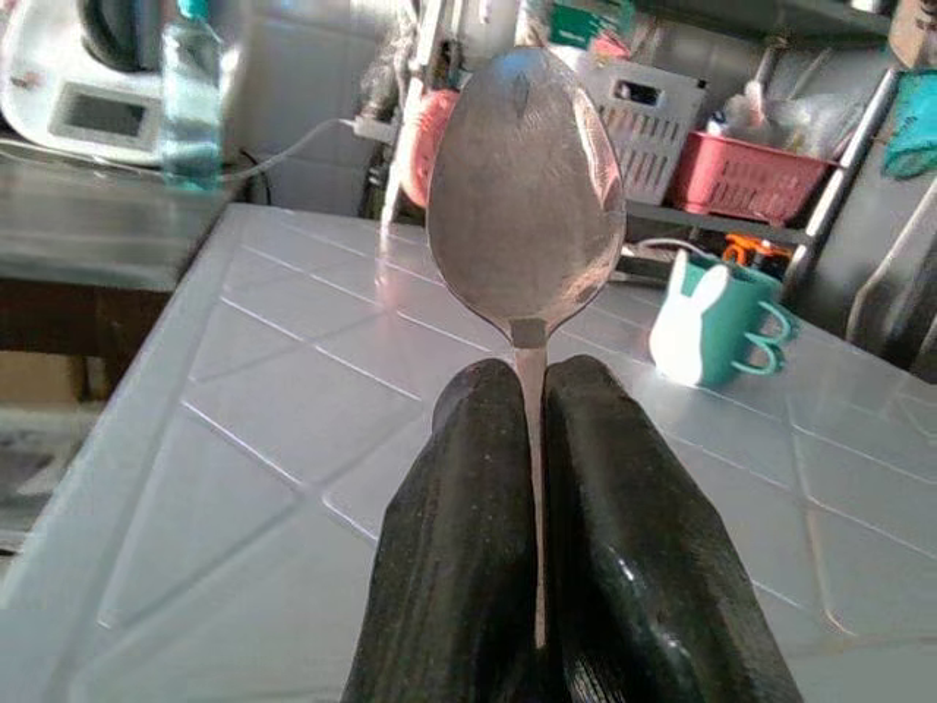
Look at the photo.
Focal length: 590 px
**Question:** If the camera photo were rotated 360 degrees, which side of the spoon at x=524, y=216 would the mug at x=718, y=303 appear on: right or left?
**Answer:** Right

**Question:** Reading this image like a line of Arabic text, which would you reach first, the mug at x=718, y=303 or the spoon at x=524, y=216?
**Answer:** The mug

